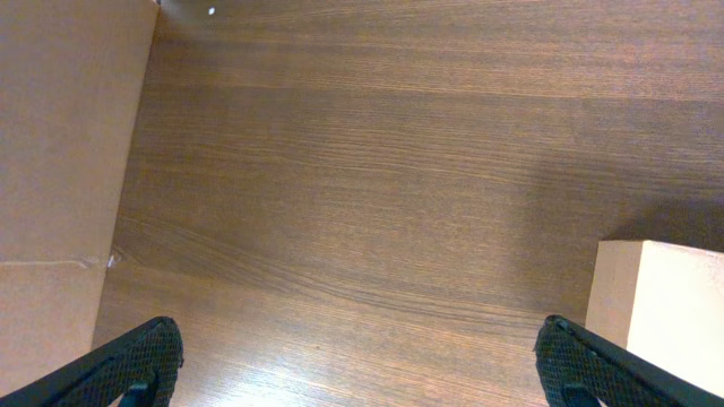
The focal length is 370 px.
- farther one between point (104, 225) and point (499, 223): point (104, 225)
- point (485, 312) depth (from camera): 408 mm
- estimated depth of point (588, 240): 392 mm
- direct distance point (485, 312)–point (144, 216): 501 mm
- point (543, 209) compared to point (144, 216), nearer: point (543, 209)
